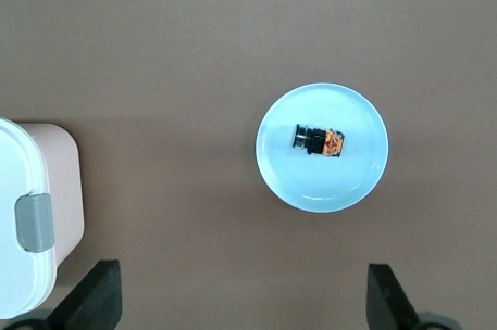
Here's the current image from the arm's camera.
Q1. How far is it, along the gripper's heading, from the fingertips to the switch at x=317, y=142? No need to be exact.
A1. approx. 413 mm

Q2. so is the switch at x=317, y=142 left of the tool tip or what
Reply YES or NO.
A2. NO

